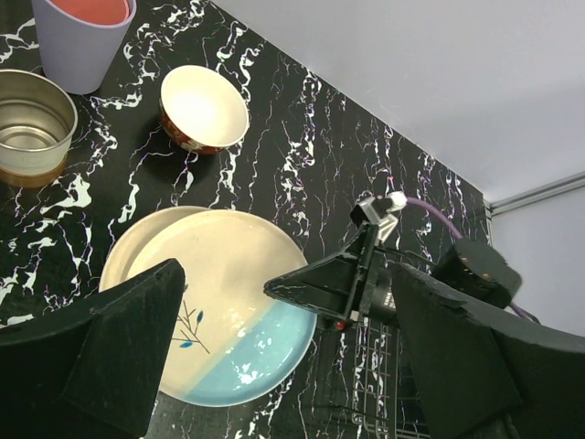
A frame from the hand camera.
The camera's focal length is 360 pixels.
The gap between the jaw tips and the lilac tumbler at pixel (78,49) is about 35.0 cm.
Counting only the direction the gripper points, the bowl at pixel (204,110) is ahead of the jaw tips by 34.5 cm.
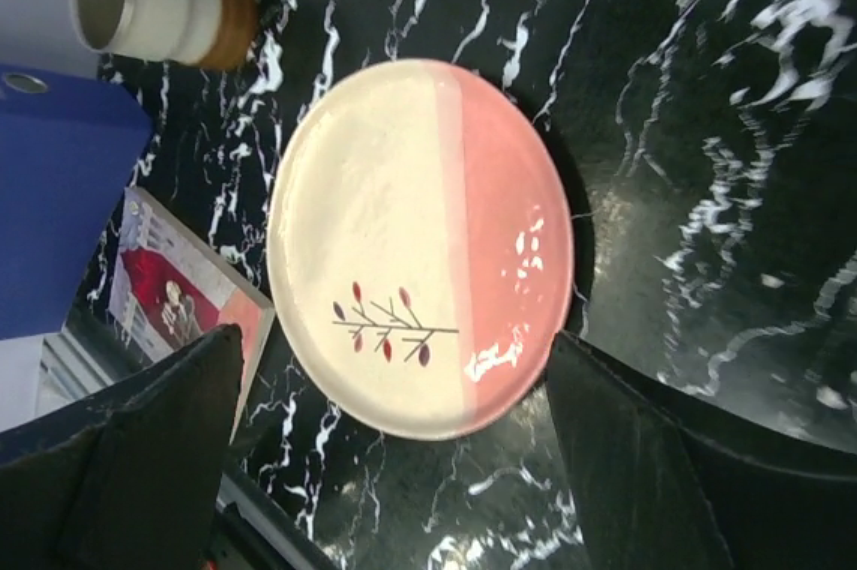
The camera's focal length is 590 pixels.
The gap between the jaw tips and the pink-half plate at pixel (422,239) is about 18.2 cm.
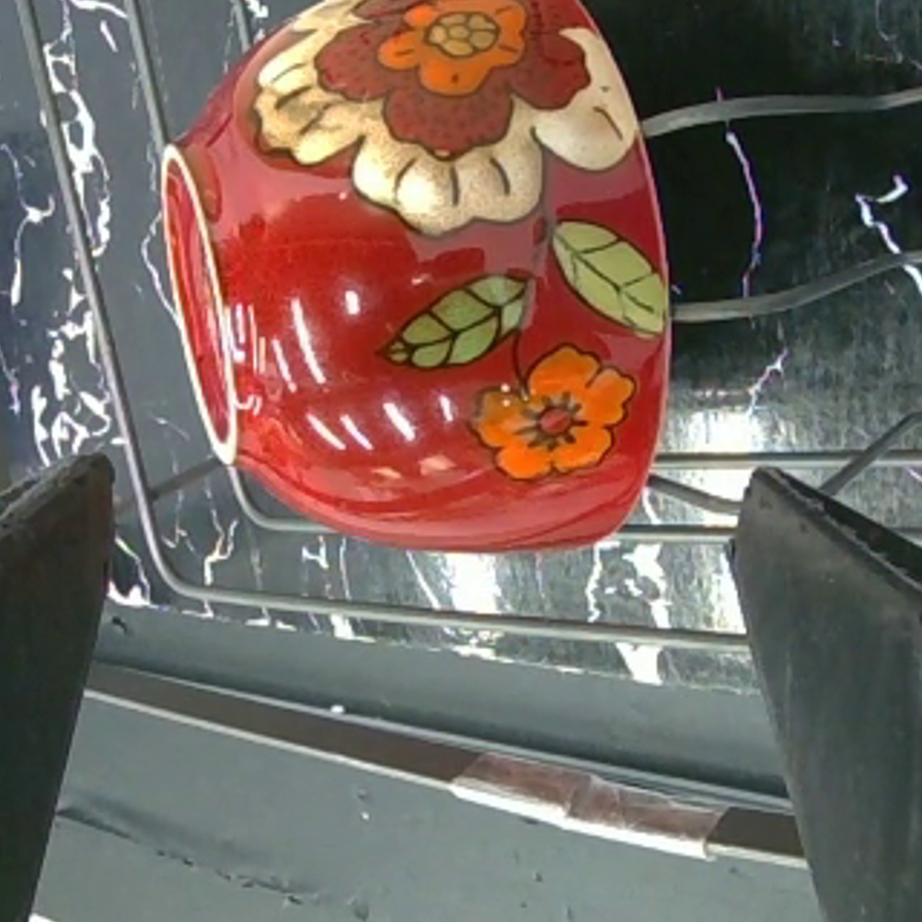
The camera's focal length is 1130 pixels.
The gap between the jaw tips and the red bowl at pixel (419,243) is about 3.9 cm.
